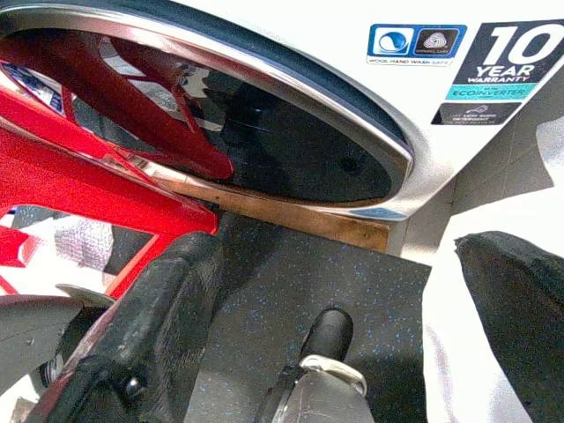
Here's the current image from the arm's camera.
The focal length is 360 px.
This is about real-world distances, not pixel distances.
Operator: From the spot at pixel (x=46, y=168), how far is the spot at pixel (x=101, y=266)? A rough figure will do.
Robot: 16 inches
Operator: In this photo, does the spot at pixel (x=181, y=388) lie less than 4.4 inches from the point the shot was taken from?
Robot: yes
Operator: Between the spot at pixel (x=181, y=388) and the spot at pixel (x=207, y=191), how far is it? A rough figure will do.
Robot: 27 inches
Operator: Say the depth of the spot at pixel (x=539, y=50). A rough figure will do.
Robot: 7 inches
Operator: Range to the spot at pixel (x=55, y=92)? A rough figure will do.
Robot: 18 inches
